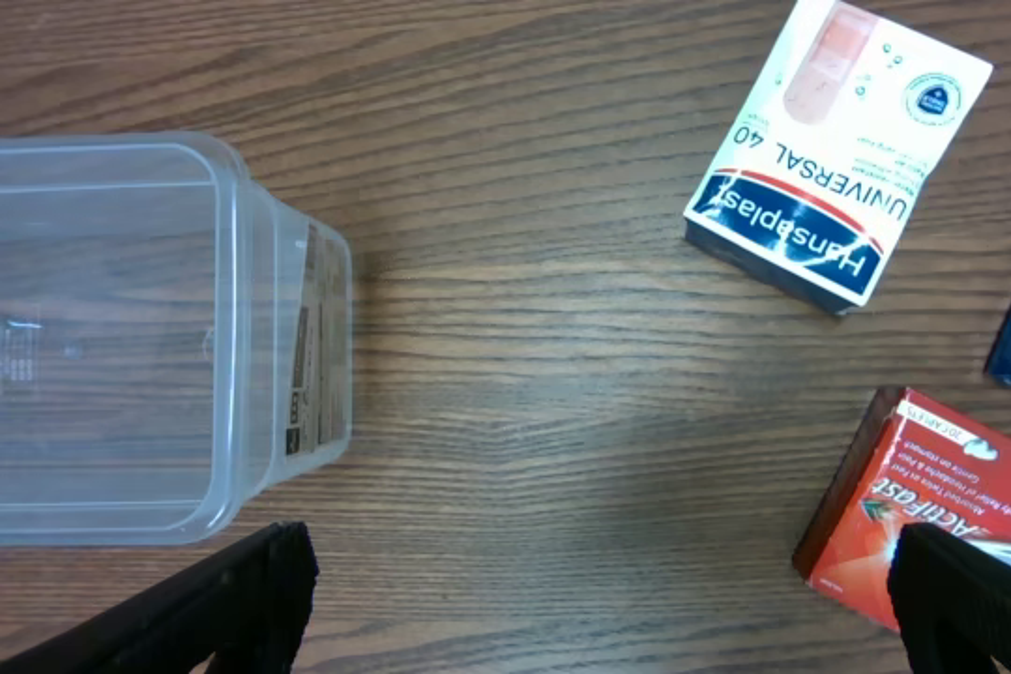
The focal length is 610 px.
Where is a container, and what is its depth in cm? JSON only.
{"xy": [176, 403], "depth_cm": 29.7}
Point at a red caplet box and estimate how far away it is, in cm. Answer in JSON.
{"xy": [938, 470], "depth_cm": 23.0}
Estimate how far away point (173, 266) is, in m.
0.30
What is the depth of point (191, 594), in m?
0.07
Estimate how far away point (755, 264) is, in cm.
25.5
